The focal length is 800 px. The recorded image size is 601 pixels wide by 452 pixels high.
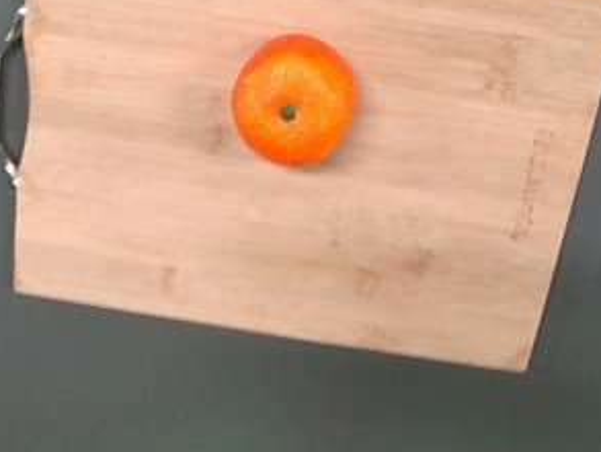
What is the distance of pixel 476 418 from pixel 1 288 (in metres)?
0.323

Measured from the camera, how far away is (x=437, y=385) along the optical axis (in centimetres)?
52.3

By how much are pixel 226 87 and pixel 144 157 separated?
6.5cm

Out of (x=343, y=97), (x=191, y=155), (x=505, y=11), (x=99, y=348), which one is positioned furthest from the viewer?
(x=99, y=348)

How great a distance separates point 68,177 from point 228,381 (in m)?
0.168

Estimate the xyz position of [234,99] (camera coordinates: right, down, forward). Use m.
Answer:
(-0.034, -0.066, 0.413)

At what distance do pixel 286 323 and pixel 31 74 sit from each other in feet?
0.701

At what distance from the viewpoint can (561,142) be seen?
46.0cm

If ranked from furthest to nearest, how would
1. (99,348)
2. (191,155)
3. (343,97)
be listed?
1. (99,348)
2. (191,155)
3. (343,97)

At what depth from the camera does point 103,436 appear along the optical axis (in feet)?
1.783

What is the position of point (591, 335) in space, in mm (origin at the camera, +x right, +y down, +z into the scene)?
(186, 70, 510)

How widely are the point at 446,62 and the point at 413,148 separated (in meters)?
0.052

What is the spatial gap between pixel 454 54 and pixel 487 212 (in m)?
0.096

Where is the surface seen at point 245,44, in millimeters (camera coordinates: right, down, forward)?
(-31, -103, 448)

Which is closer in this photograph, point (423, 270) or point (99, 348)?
point (423, 270)

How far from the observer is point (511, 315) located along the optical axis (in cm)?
49.5

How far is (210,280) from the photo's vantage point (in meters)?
0.495

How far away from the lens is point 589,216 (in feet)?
1.593

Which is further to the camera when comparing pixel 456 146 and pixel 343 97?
pixel 456 146

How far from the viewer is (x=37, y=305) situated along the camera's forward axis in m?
0.515

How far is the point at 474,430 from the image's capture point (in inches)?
20.97

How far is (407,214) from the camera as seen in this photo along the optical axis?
1.562 ft
